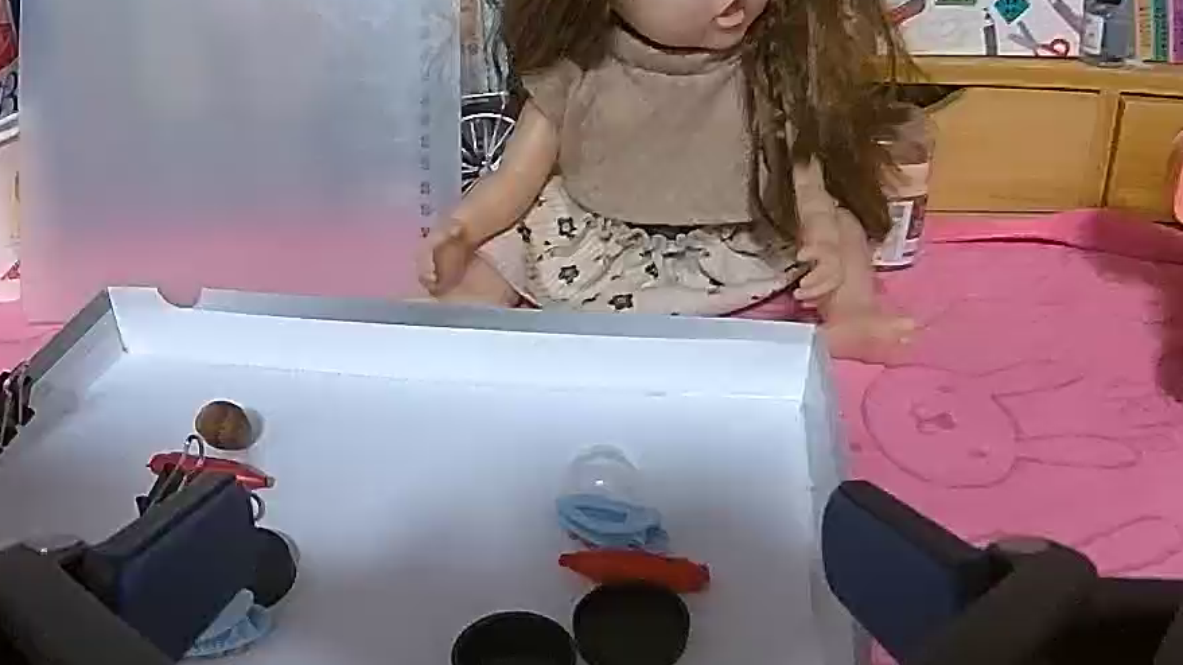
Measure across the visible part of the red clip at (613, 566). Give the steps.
Physical span: about 4.6 cm
Edge pixels: (558, 561), (710, 577)
Span in the image = sqrt((710 - 558)^2 + (577 - 561)^2) = 153 px
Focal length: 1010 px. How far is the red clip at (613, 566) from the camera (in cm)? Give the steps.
Distance = focal length * physical span / span in the image = 1010 * 4.6 / 153 = 30.4 cm
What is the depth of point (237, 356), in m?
0.403
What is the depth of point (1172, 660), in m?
0.062
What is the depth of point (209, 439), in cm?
35.1
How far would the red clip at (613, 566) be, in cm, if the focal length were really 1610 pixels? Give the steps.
Distance = focal length * physical span / span in the image = 1610 * 4.6 / 153 = 48.4 cm
